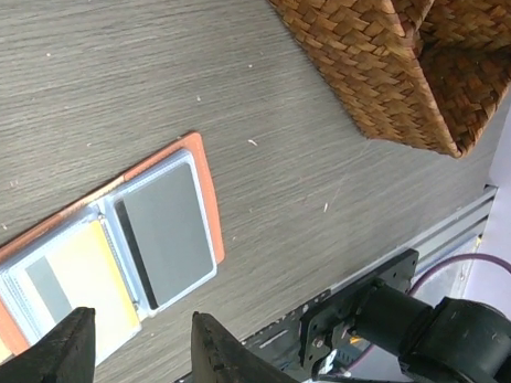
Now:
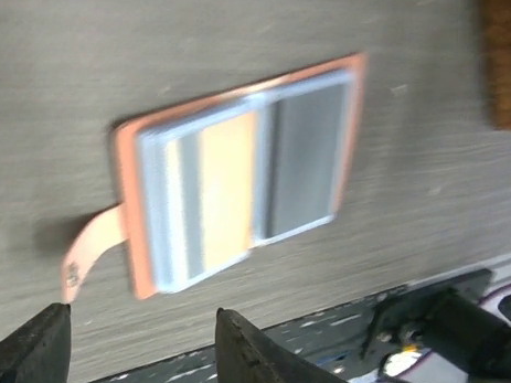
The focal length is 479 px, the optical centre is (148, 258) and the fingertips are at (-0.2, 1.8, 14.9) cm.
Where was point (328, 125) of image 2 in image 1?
[181, 200]
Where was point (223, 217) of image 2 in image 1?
[102, 308]
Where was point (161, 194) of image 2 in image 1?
[29, 313]
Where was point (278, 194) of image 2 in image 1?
[148, 273]
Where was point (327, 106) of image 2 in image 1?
[174, 187]
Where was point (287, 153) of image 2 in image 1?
[143, 239]
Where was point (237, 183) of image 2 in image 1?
[104, 278]
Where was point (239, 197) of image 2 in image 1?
[110, 288]
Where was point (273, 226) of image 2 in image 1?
[155, 299]
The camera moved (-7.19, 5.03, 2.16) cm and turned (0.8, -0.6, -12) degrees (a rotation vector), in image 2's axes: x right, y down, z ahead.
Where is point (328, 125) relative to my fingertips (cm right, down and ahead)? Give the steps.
Match in image 1: (181, 200)
Lens distortion: small
With the camera's turn undone = (181, 200) rotated by (-0.8, 0.6, 12) degrees = (197, 215)
Shift in x = 197 - 328 = -131 px
Pixels from centre = 197 - 148 = 49 px
Depth = (focal length · move right - pixels from centre · move ahead) / shift = (479 · (-7.19) - 49 · 2.16) / (-131) = (-3444.01 - 105.84) / (-131) = -3549.85 / (-131) = 27.1 cm
Right of the camera = (x - centre x) · depth / focal length = (328 - 148) · 27.1 / 479 = 10.2 cm
Down from the camera = (y - centre y) · depth / focal length = (125 - 258) · 27.1 / 479 = -7.5 cm
From the fingertips = (right, down, depth) - fingertips = (10.2, -7.5, 27.1) - (-0.2, 1.8, 14.9) = (10.4, -9.3, 12.2) cm
If I closed now, would that point be between the fingertips? no
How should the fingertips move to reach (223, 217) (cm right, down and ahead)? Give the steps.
Match in image 1: (102, 308)
Lens distortion: small
With the camera's turn undone = (102, 308) rotated by (-0.8, 0.6, 12) degrees = (97, 305)
Shift in x = 97 - 223 = -126 px
Pixels from centre = 97 - 148 = -51 px
Depth = (focal length · move right - pixels from centre · move ahead) / shift = (479 · (-7.19) - (-51) · 2.16) / (-126) = (-3444.01 - (-110.16)) / (-126) = -3333.85 / (-126) = 26.5 cm
Right of the camera = (x - centre x) · depth / focal length = (223 - 148) · 26.5 / 479 = 4.1 cm
Down from the camera = (y - centre y) · depth / focal length = (217 - 258) · 26.5 / 479 = -2.3 cm
From the fingertips = (right, down, depth) - fingertips = (4.1, -2.3, 26.5) - (-0.2, 1.8, 14.9) = (4.3, -4.1, 11.6) cm
If I closed now, would that point be between the fingertips? no
